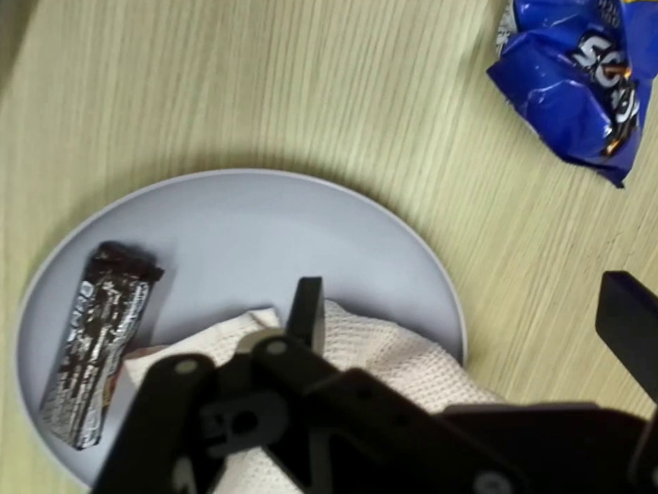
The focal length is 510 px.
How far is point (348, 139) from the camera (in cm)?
27.9
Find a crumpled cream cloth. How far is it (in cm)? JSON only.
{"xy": [397, 351], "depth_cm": 30.8}
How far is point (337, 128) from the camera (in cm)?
27.6
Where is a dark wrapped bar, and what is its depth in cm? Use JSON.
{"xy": [98, 340], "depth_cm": 27.1}
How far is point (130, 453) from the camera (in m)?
0.08
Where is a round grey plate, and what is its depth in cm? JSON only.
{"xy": [228, 214], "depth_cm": 28.0}
